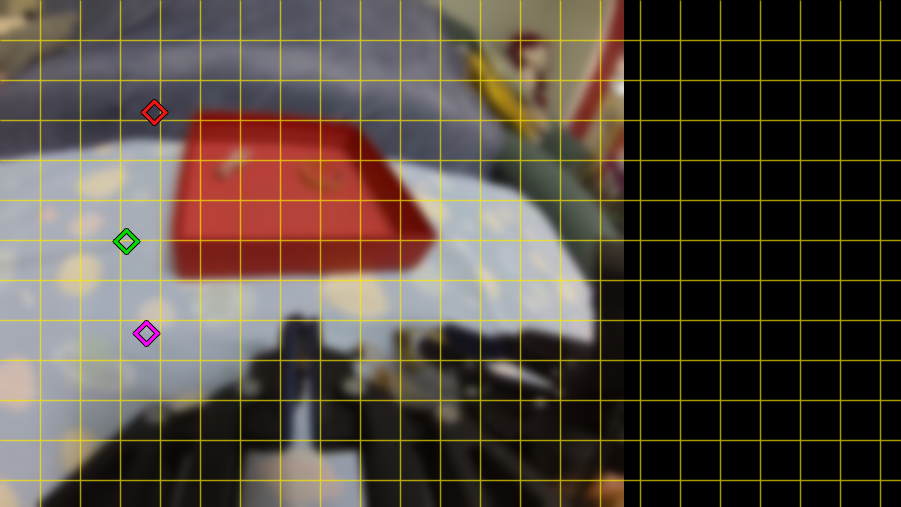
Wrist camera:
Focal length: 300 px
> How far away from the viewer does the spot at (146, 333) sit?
Around 19.0 cm
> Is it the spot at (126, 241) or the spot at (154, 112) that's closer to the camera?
The spot at (126, 241)
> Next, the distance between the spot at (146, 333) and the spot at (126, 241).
Around 9.7 cm
